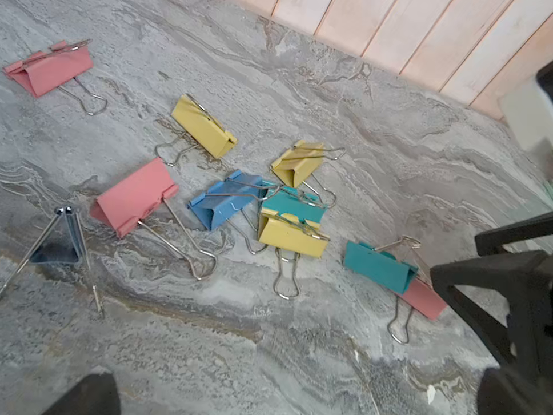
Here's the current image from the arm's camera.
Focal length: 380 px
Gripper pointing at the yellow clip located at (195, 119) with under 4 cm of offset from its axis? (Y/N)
N

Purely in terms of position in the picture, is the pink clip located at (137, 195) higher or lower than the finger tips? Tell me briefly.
In the picture, the pink clip located at (137, 195) appears higher than the finger tips.

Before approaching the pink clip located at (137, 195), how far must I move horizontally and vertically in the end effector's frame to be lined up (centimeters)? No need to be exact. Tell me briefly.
It's 10 cm left and 4 cm down.

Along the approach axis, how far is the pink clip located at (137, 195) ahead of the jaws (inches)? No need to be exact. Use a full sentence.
For the fingertips to be even with the pink clip located at (137, 195), the arm must advance 6 in.

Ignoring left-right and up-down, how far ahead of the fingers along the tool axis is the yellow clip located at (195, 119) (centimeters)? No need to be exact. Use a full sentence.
The forward offset of the yellow clip located at (195, 119) from the gripper's fingertips along the approach axis is 22 cm.

